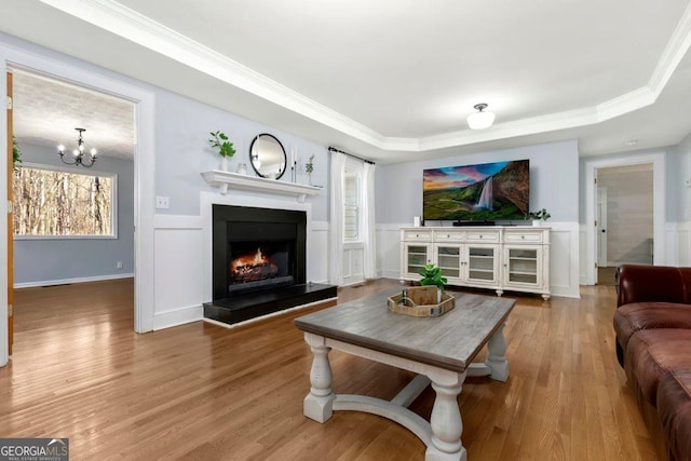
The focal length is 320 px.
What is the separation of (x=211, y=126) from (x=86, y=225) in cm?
431

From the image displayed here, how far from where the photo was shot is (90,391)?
178cm

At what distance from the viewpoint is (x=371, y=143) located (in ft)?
15.6

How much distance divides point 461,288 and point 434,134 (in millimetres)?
2397

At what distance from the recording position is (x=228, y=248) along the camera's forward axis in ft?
11.1

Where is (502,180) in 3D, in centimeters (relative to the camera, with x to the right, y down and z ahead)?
(230, -73, 472)

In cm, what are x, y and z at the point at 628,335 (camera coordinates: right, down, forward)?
(145, 53, 165)

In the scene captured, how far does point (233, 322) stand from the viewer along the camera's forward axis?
2.93 m

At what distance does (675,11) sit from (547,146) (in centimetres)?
258

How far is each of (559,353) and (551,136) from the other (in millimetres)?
3085

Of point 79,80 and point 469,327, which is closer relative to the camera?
point 469,327

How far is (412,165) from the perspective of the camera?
230 inches

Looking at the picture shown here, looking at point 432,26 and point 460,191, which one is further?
point 460,191

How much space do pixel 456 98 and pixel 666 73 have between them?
5.59ft

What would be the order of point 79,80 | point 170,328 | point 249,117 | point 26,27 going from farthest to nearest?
point 249,117 > point 170,328 > point 79,80 > point 26,27

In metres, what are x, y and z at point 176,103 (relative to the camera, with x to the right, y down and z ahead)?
(-1.59, -1.20, 3.04)

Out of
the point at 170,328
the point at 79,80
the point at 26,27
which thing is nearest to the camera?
the point at 26,27

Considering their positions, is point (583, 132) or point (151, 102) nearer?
point (151, 102)

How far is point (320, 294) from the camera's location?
391cm

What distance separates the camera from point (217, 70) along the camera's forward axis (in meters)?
2.74

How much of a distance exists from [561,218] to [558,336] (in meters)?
2.35

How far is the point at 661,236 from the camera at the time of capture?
4734 mm

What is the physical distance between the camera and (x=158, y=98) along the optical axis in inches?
114
